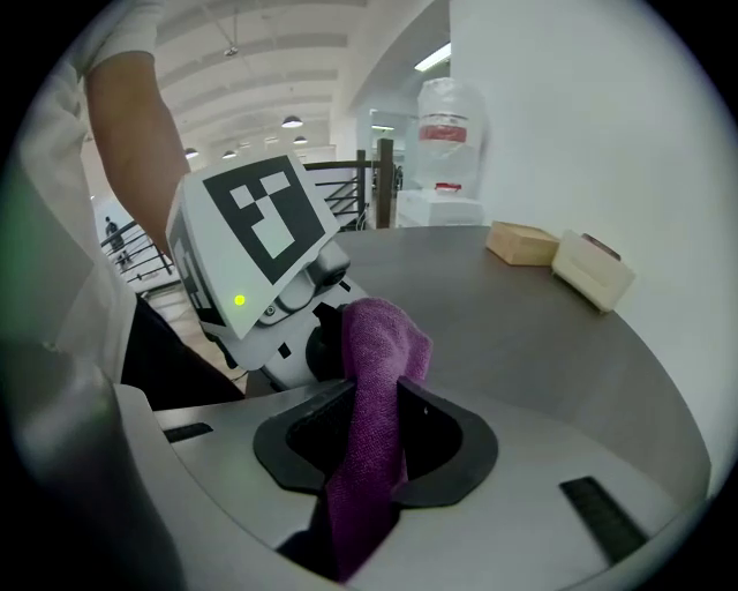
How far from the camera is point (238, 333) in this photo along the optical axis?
0.069m

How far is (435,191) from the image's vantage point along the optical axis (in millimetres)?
619

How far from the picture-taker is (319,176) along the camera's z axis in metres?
2.104

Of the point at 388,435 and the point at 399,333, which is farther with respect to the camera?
the point at 399,333

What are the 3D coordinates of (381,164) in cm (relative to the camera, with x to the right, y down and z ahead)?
(6.9, -140.8, 164.9)

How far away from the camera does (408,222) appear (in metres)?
0.720

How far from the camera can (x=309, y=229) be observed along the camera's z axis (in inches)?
4.28

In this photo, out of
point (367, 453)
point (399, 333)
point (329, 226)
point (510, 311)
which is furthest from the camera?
point (510, 311)

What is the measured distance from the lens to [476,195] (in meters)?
0.642

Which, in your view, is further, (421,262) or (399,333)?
(421,262)

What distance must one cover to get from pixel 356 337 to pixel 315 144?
5.638 metres

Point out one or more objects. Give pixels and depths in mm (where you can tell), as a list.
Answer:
- cloth (381, 346): 88 mm
- white box (592, 271)

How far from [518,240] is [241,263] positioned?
0.502 metres

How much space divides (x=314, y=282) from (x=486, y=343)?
223 mm

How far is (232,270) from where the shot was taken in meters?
0.069

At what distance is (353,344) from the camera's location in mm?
92

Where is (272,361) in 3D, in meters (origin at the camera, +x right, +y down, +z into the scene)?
(-0.071, 0.048, 0.107)

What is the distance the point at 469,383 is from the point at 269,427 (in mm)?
194
